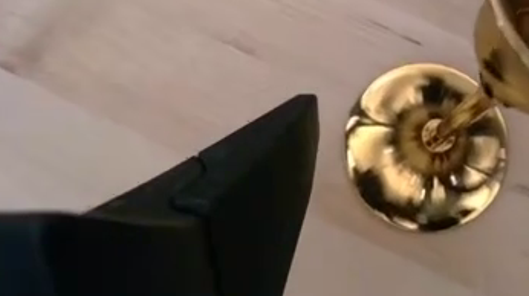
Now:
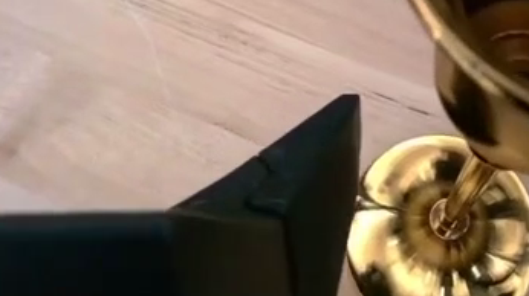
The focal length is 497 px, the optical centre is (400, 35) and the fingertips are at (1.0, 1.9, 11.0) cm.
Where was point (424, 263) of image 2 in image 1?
[411, 168]
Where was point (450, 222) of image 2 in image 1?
[438, 138]
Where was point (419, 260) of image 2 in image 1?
[408, 166]
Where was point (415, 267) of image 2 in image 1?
[403, 171]
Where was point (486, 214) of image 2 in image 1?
[468, 132]
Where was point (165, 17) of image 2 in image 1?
out of view
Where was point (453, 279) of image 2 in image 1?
[433, 184]
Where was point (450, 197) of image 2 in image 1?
[442, 120]
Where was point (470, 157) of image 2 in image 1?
[473, 92]
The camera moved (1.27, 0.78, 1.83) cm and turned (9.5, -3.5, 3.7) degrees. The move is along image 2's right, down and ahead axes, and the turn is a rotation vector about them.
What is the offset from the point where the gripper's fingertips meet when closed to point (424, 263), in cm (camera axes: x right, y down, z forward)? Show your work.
In image 1: (411, 168)
Lens distortion: small
With the camera's turn undone = (411, 168) rotated by (-9.5, 3.5, -3.7) degrees = (455, 260)
Parallax in x = 455 - 424 = 31 px
Pixels from centre = 455 - 400 = 55 px
Depth = (focal length * move right - pixels from centre * move ahead) / parallax = (497 * 1.27 - 55 * 1.83) / 31 = (631.19 - 100.65) / 31 = 530.54 / 31 = 17.1 cm
Right of the camera = (x - centre x) * depth / focal length = (424 - 400) * 17.1 / 497 = 0.8 cm
Down from the camera = (y - centre y) * depth / focal length = (263 - 35) * 17.1 / 497 = 7.8 cm
From the fingertips = (right, down, depth) - fingertips = (0.8, 7.8, 17.1) - (1.0, 1.9, 11.0) = (-0.2, 5.9, 6.1) cm
Between the fingers? no
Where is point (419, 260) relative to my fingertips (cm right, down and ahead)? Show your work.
In image 1: (408, 166)
Lens distortion: small
With the camera's turn undone = (408, 166) rotated by (-9.5, 3.5, -3.7) degrees = (452, 258)
Parallax in x = 452 - 419 = 33 px
Pixels from centre = 452 - 400 = 52 px
Depth = (focal length * move right - pixels from centre * move ahead) / parallax = (497 * 1.27 - 52 * 1.83) / 33 = (631.19 - 95.16) / 33 = 536.03 / 33 = 16.2 cm
Right of the camera = (x - centre x) * depth / focal length = (419 - 400) * 16.2 / 497 = 0.6 cm
Down from the camera = (y - centre y) * depth / focal length = (260 - 35) * 16.2 / 497 = 7.3 cm
From the fingertips = (right, down, depth) - fingertips = (0.6, 7.3, 16.2) - (1.0, 1.9, 11.0) = (-0.4, 5.4, 5.2) cm
Between the fingers? no
